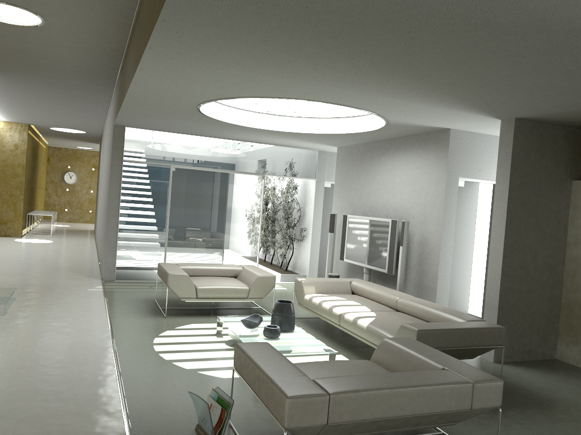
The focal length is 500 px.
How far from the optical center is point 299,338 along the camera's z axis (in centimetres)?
516

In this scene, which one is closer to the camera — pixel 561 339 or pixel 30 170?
pixel 561 339

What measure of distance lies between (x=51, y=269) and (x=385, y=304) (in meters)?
6.58

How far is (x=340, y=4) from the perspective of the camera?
2796 mm

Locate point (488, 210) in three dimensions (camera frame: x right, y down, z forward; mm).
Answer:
(2745, -90, 6966)

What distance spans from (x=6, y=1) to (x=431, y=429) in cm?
534

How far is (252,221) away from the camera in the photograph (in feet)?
31.6

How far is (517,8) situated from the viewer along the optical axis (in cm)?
267

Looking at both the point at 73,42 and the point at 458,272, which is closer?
the point at 73,42

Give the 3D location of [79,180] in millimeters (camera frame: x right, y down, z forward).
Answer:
(-9400, -1653, 22378)

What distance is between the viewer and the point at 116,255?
28.8 ft

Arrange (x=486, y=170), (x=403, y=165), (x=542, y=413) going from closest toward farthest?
(x=542, y=413) < (x=486, y=170) < (x=403, y=165)

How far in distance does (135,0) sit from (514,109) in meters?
3.79

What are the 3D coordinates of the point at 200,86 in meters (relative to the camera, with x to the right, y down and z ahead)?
(-0.92, -1.34, 5.12)

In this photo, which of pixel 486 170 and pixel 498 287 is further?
pixel 486 170

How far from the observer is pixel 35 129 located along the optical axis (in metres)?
16.5

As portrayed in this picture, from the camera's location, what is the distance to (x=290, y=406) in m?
2.61

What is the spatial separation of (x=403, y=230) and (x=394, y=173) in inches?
48.5

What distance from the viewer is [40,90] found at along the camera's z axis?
30.2ft

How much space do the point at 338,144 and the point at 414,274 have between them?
2996 millimetres

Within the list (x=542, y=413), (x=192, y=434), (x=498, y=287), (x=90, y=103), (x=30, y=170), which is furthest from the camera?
(x=30, y=170)

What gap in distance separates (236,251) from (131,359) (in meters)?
4.90

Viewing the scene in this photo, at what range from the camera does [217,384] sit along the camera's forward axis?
14.0ft
